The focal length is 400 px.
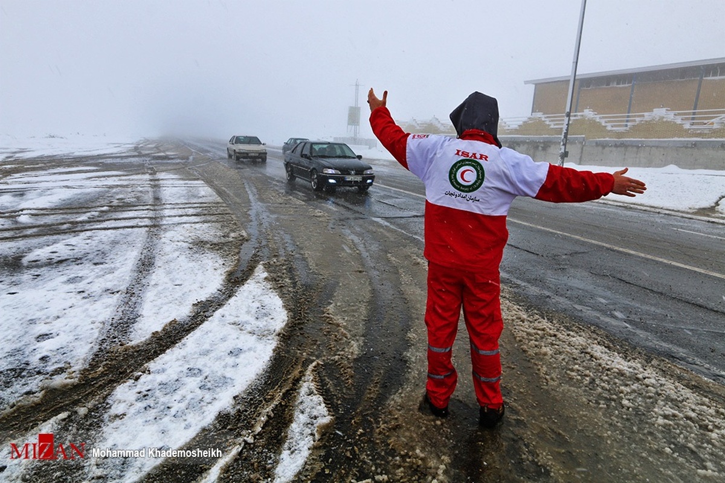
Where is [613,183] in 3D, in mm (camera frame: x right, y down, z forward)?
(1505, -350, 2373)

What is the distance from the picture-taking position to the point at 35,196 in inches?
393

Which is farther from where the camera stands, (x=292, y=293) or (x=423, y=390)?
(x=292, y=293)

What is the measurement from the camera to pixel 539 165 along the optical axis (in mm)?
2391

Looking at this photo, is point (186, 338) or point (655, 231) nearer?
point (186, 338)

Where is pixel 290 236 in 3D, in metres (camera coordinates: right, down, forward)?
(-1.25, -0.08, 6.93)

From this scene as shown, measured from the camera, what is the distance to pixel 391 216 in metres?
8.90

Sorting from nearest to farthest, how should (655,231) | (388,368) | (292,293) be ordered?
(388,368) < (292,293) < (655,231)

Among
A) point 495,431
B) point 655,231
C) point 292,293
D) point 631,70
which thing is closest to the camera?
point 495,431

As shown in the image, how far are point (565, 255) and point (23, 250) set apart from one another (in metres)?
8.23

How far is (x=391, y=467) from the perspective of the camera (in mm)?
2201

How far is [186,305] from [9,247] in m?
3.96

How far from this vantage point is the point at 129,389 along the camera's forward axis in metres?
2.81

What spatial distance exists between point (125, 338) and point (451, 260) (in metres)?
2.91

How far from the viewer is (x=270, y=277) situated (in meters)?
4.99

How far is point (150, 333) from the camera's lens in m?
3.56

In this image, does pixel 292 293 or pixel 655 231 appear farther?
pixel 655 231

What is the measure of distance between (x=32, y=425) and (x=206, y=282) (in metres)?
2.38

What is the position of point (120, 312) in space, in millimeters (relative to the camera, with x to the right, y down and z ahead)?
(-2403, 705, 3930)

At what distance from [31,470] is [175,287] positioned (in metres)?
2.56

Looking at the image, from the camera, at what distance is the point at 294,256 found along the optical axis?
5852mm

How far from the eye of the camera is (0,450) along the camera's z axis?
227 cm

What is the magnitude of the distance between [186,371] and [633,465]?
9.88 feet
